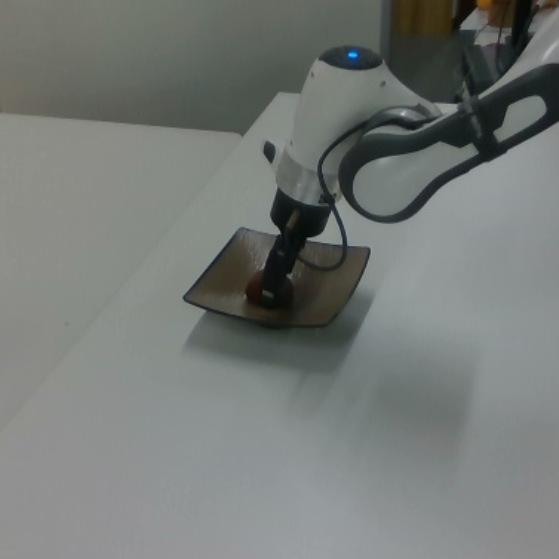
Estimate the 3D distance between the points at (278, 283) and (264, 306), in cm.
6.0
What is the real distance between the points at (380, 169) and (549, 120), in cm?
17.2
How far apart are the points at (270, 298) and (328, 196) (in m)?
0.166
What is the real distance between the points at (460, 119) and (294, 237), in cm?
29.1
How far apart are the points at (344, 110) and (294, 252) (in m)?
0.218
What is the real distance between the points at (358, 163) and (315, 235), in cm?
19.4
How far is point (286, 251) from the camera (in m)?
1.157
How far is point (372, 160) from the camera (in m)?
0.954
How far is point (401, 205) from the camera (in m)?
0.969
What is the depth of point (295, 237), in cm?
114.4
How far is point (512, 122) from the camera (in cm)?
90.4
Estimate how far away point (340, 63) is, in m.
1.000
